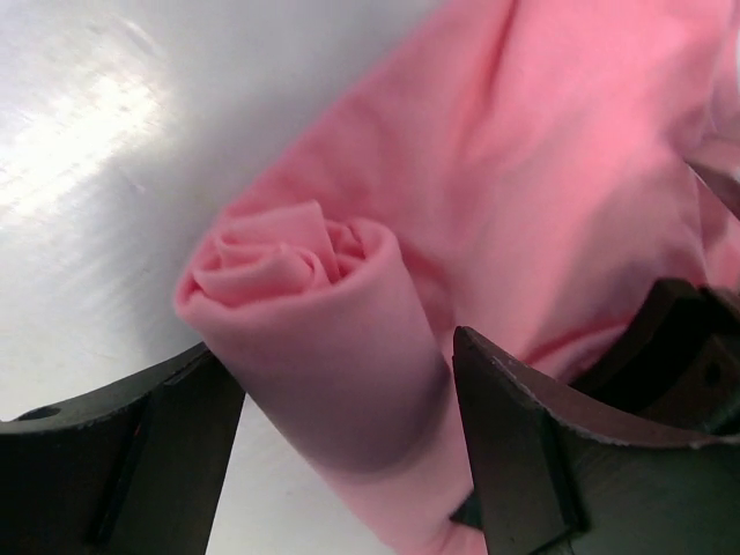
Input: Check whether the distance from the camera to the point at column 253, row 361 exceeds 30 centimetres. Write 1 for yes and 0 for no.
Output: 0
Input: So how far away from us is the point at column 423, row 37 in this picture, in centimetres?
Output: 13.2 centimetres
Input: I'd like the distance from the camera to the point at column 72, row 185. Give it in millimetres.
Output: 121 millimetres
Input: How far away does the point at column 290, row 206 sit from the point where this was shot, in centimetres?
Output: 13.7 centimetres
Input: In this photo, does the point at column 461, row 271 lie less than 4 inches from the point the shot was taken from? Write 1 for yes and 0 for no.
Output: 0
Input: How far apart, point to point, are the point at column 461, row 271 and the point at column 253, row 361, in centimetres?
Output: 8.6 centimetres
